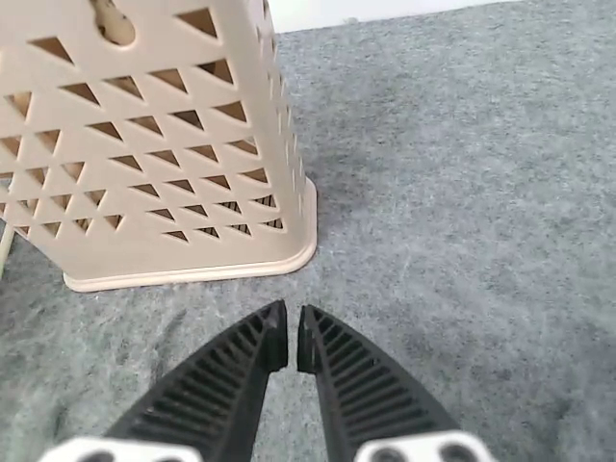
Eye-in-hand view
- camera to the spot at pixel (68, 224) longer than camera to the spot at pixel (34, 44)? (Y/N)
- Y
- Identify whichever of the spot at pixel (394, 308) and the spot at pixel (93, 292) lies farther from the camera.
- the spot at pixel (93, 292)
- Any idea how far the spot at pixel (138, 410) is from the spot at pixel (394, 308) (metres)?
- approximately 0.136 m
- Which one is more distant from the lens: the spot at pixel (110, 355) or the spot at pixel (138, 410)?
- the spot at pixel (110, 355)
